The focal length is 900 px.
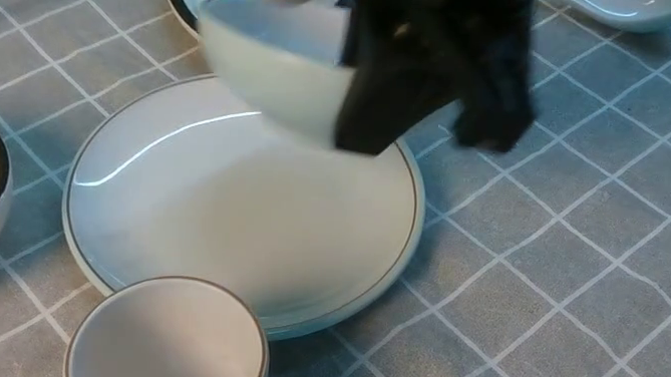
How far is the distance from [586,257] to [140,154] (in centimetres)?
23.8

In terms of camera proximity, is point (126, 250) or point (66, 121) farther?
point (66, 121)

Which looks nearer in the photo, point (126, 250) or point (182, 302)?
point (182, 302)

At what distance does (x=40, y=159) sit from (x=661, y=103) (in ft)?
1.19

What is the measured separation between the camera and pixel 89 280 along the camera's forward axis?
0.41 metres

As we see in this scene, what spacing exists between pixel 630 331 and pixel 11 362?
0.946 ft

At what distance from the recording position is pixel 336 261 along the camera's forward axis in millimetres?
442

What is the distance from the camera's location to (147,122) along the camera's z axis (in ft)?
1.61

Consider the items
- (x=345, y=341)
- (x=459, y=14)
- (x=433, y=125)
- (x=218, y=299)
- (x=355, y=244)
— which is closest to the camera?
(x=459, y=14)

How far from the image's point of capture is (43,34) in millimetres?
559

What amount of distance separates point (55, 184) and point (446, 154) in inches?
8.36

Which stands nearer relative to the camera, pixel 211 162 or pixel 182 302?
pixel 182 302

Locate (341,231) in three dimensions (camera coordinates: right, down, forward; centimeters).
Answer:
(0.3, 2.2, 45.7)

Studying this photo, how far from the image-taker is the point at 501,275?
0.45 m

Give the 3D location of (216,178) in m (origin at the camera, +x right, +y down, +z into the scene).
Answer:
(-0.063, -0.005, 0.477)

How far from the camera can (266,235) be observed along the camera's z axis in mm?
454

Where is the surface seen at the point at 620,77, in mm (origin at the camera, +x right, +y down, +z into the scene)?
(177, -69, 564)

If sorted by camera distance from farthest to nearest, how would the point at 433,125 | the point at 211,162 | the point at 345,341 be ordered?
1. the point at 433,125
2. the point at 211,162
3. the point at 345,341

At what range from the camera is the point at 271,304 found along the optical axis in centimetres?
42.3

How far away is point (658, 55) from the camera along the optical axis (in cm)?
58.2

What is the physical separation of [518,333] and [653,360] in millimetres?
64

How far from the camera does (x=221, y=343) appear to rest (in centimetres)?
36.2

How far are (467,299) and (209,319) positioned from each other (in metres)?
0.14
